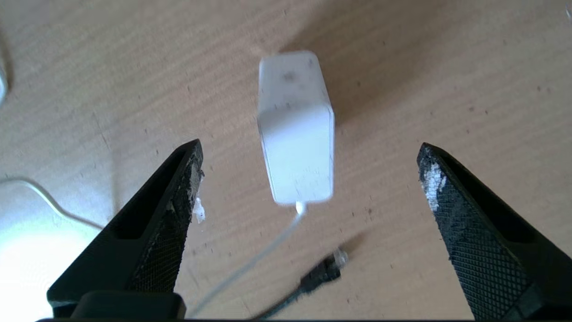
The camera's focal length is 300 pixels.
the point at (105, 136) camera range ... 18 centimetres
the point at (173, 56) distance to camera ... 16 centimetres
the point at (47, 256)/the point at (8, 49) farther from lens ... The point at (47, 256)
